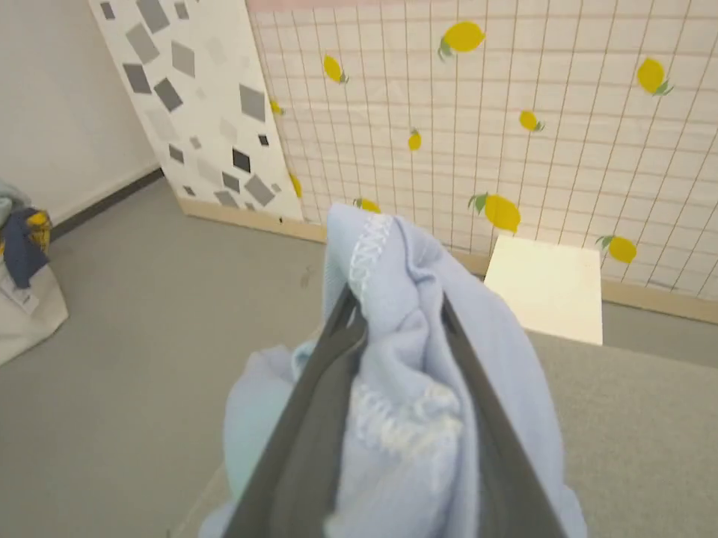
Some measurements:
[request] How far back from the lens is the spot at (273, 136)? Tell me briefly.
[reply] Close to 95 centimetres.
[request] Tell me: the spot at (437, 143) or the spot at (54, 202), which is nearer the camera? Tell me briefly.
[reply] The spot at (437, 143) is the nearer one.
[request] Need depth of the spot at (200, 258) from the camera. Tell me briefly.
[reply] The spot at (200, 258) sits about 119 centimetres away.
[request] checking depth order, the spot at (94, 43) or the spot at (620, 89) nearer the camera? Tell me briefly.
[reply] The spot at (620, 89) sits closer.
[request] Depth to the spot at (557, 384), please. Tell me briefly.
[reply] The spot at (557, 384) sits about 32 centimetres away.
